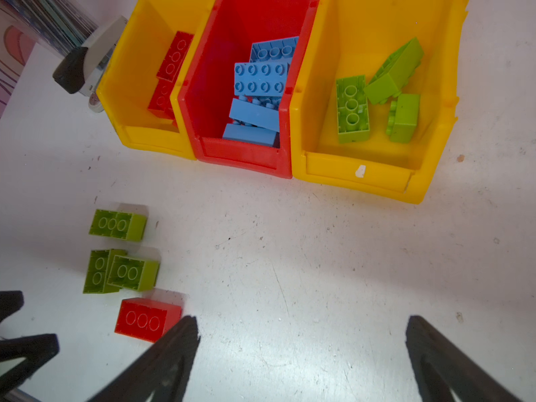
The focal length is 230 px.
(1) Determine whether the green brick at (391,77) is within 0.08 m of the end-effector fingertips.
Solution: No
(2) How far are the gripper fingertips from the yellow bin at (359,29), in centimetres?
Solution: 27.6
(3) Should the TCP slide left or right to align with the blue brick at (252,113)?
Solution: left
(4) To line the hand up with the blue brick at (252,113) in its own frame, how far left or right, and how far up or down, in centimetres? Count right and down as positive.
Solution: (-4.6, -5.7)
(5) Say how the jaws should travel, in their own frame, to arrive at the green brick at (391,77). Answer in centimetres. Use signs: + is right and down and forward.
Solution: (8.5, -8.8, 16.5)
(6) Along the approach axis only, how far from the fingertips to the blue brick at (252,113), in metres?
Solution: 0.187
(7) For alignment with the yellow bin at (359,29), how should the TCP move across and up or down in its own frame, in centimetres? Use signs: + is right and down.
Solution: (6.8, -13.2)
